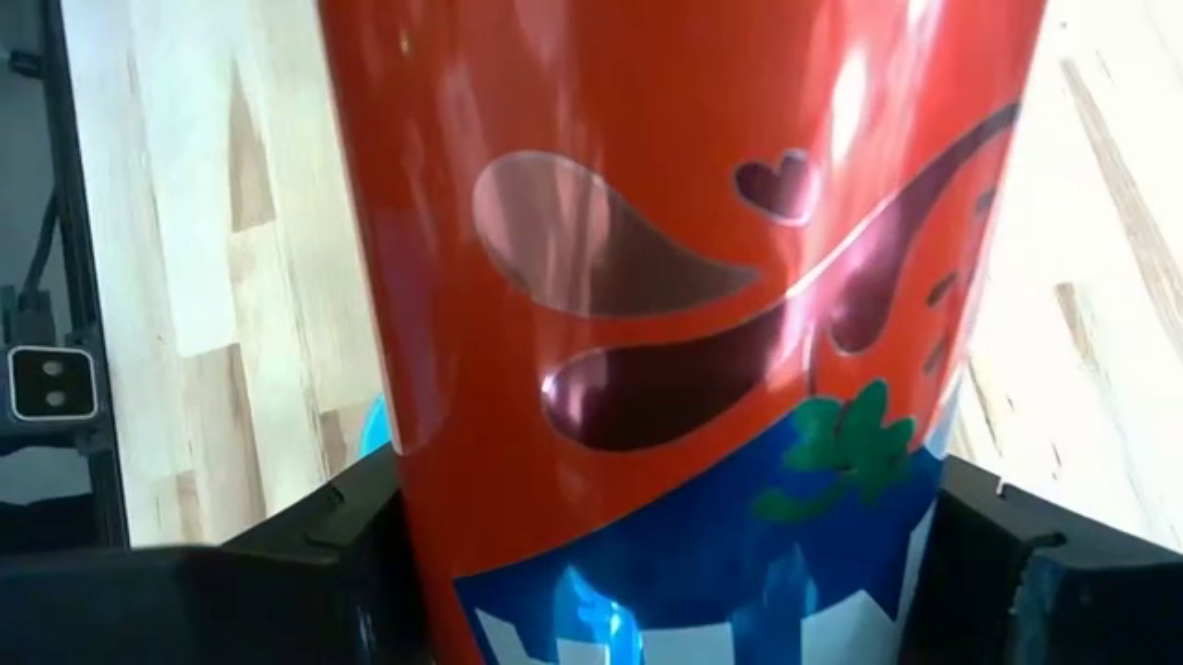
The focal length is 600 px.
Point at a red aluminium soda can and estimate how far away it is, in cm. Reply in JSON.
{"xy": [675, 183], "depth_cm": 5.1}
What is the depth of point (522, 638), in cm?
6.4
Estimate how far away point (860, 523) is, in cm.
6.2
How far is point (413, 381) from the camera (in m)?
0.061
